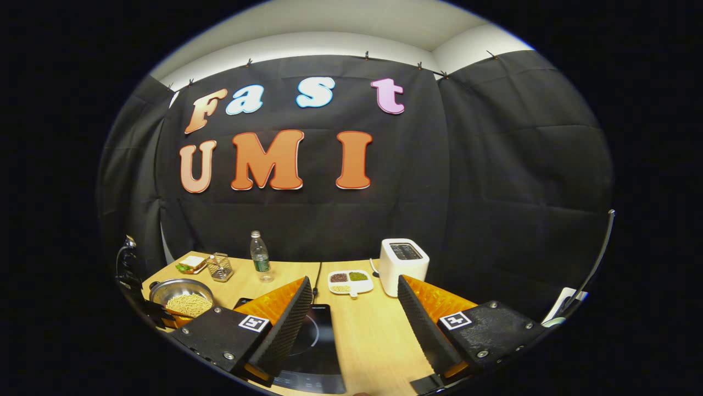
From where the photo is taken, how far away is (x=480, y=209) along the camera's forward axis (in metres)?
0.716

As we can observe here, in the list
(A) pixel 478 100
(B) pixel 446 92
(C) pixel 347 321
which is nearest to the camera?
(C) pixel 347 321

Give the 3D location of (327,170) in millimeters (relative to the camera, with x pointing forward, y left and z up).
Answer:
(786, 116, 164)

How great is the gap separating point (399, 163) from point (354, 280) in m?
0.645

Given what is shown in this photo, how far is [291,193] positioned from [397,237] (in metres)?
0.590

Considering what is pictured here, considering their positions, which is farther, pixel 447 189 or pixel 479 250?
pixel 447 189

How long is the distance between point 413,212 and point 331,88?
2.853 feet

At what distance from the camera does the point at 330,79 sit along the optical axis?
28.86 inches

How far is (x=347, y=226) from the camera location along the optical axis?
83.3 cm

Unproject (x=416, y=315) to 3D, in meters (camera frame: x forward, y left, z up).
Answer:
(0.087, -0.043, -0.085)

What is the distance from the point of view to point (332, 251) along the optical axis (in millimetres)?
834

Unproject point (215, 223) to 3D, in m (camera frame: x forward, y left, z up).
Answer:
(0.692, 0.709, -0.121)

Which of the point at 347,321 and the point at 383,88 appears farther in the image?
the point at 383,88

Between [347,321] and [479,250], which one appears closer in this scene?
[347,321]

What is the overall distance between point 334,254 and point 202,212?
2.452 feet

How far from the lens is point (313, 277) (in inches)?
24.20

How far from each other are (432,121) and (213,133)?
4.042 ft

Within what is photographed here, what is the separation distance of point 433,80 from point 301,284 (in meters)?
1.376

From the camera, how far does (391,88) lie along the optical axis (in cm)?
79.2

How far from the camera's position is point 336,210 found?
2.673 ft

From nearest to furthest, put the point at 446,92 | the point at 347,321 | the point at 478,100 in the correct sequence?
the point at 347,321 → the point at 478,100 → the point at 446,92

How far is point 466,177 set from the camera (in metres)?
0.806

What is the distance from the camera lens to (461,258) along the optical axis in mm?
790
